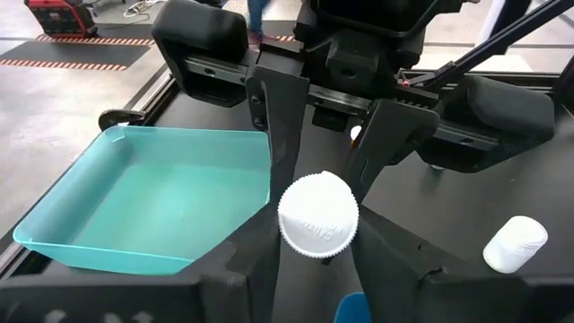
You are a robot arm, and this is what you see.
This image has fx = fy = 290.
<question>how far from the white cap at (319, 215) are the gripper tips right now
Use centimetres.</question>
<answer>Around 2 cm, I'd say.</answer>
